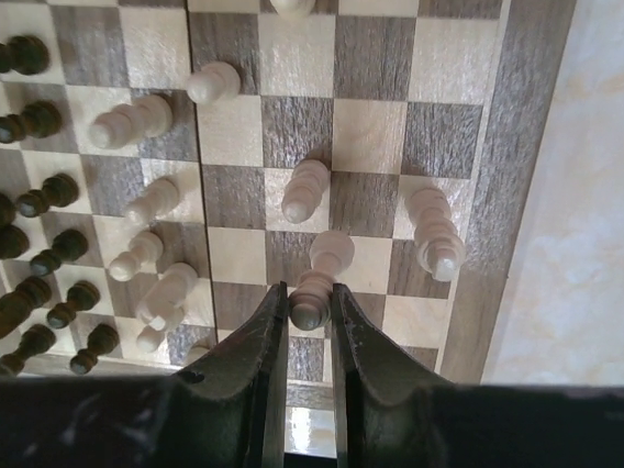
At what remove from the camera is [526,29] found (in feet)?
0.508

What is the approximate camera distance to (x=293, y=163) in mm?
189

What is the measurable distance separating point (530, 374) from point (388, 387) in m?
0.226

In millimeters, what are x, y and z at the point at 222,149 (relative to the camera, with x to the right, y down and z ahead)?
(-39, -37, 190)

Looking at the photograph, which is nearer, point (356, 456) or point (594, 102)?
point (356, 456)

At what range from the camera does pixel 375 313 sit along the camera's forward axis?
21.7 centimetres

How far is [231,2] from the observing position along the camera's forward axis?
16.4 cm

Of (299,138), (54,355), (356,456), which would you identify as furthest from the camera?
(54,355)

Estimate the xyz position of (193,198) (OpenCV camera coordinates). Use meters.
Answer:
(-0.055, -0.017, 0.202)

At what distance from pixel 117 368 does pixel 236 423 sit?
0.807ft

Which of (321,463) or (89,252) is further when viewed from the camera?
(321,463)

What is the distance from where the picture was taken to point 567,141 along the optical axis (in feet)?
0.631

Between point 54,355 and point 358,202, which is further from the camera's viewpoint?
point 54,355

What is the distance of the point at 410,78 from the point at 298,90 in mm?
45

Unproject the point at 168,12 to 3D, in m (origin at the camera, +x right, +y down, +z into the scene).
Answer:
(-0.056, -0.087, 0.169)

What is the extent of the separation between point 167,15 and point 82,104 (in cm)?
5.7

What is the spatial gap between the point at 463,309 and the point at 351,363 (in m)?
0.145

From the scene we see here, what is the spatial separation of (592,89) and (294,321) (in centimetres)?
16.2

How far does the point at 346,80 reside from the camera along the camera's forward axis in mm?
171

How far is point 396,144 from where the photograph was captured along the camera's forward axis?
0.179m

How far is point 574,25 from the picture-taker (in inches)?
6.80

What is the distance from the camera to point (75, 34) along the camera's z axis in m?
0.177

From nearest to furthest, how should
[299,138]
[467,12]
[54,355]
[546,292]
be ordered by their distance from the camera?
[467,12]
[299,138]
[546,292]
[54,355]
